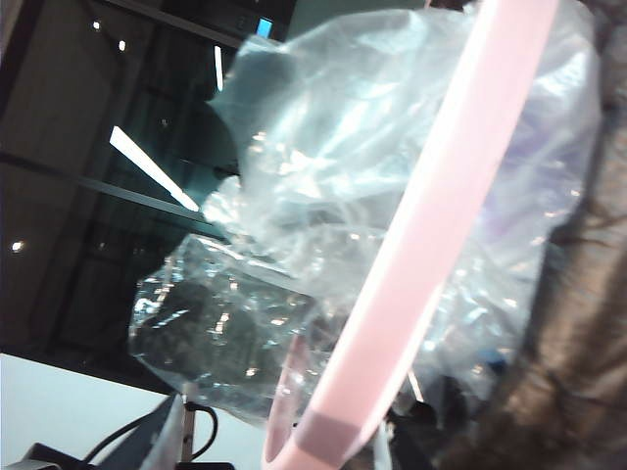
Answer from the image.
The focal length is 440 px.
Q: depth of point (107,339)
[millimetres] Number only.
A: 3038
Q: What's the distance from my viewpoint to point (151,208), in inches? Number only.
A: 109.5
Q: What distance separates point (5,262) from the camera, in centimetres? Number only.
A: 274.3
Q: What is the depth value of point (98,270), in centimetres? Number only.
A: 303.6
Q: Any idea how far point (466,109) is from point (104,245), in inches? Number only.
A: 130.4
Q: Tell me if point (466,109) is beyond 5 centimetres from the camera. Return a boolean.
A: True
